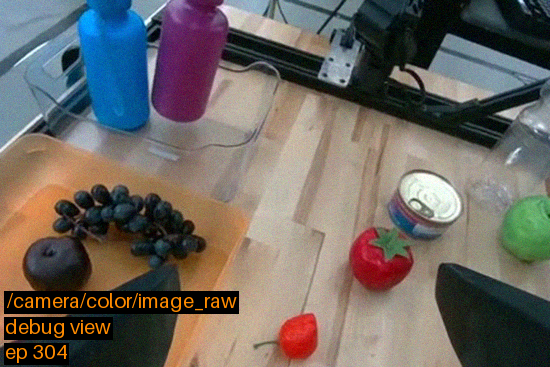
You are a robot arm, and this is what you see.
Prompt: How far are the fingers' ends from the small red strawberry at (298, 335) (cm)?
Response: 28.5 cm.

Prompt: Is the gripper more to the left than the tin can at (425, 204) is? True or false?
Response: True.

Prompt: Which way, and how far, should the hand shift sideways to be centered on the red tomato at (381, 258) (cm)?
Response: Right 9.9 cm.

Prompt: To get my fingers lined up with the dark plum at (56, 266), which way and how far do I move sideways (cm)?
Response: Left 20.1 cm.

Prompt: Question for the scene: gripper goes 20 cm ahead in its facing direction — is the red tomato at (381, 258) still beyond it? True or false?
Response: True.

